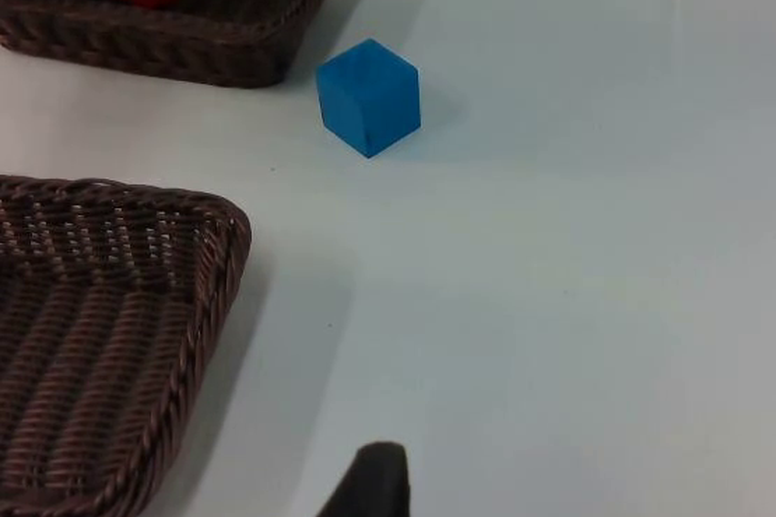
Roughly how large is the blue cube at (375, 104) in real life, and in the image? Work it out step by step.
Actual size ~ 6.8 cm
Opposite edges: (342, 52), (398, 141)
Size in pixels = sqrt((398 - 342)**2 + (141 - 52)**2) = 105 px
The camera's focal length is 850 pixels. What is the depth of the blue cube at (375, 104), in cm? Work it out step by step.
Distance = focal length * actual size / size in pixels = 850 * 6.8 / 105 = 55.0 cm
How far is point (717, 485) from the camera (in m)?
0.414
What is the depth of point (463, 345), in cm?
47.0
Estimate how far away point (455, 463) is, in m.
0.423
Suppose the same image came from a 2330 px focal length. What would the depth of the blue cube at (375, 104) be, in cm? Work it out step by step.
Distance = focal length * actual size / size in pixels = 2330 * 6.8 / 105 = 150.9 cm
